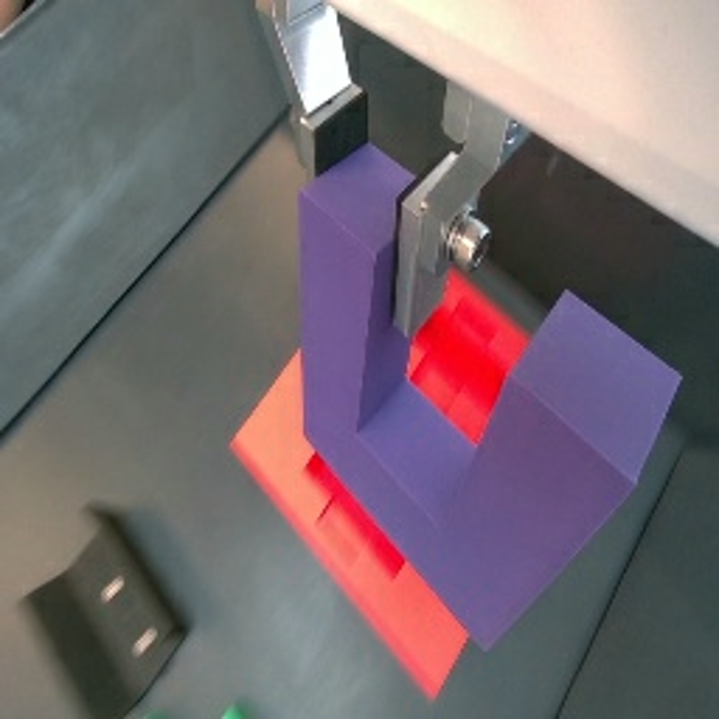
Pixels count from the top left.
Depth estimate for the spot at pixel <74, 318>, please. Answer in centimetres. Roughly is fine. Answer: 48 centimetres.
Find the distance between the spot at pixel <276, 169> and the spot at pixel <43, 492>. Answer in centimetres. Roughly is fine. Answer: 37 centimetres.
Compute the depth of the spot at pixel <554, 391> in camera coordinates. Answer in centimetres. Roughly is fine. Answer: 10 centimetres.
Looking at this photo, what's the depth of the spot at pixel <330, 251>? Answer in centimetres. Roughly is fine. Answer: 13 centimetres.
The spot at pixel <276, 169> or the spot at pixel <43, 492>: which one is farther away from the camera? Answer: The spot at pixel <276, 169>.
